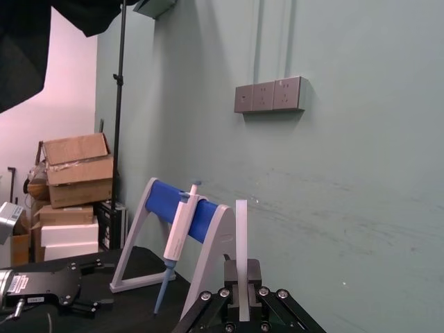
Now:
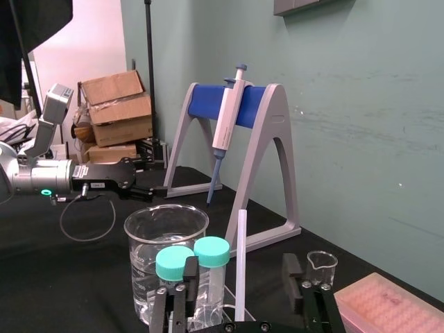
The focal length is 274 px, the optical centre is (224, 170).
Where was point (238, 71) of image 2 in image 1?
[193, 186]
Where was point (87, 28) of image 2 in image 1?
[59, 86]
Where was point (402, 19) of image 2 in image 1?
[338, 138]
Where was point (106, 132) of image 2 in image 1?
[62, 193]
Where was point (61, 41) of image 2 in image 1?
hidden
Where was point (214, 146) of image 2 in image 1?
[165, 256]
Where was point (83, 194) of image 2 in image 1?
[16, 314]
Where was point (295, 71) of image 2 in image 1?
[252, 163]
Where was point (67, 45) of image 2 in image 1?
[35, 100]
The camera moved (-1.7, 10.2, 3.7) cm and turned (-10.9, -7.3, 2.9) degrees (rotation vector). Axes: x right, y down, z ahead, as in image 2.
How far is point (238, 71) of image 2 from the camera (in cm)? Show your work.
In image 1: (193, 186)
Lens distortion: small
Corrected for the turn = (193, 186) rotated by (10.9, 7.3, -2.9) degrees = (228, 134)
Shift in y = 134 - 71 = 63 px
Pixels from centre = 134 - 170 = -36 px
Depth = (focal length * move down - pixels from centre * move ahead) / shift = (274 * 10.2 - (-36) * 3.7) / 63 = (2794.8 - (-133.2)) / 63 = 2928 / 63 = 46.5 cm
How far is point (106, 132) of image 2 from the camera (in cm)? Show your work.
In image 1: (62, 193)
Lens distortion: small
Corrected for the turn = (62, 193) rotated by (10.9, 7.3, -2.9) degrees = (106, 148)
Shift in y = 148 - 132 = 16 px
Pixels from centre = 148 - 170 = -22 px
Depth = (focal length * move down - pixels from centre * move ahead) / shift = (274 * 10.2 - (-22) * 3.7) / 16 = (2794.8 - (-81.4)) / 16 = 2876.2 / 16 = 179.8 cm
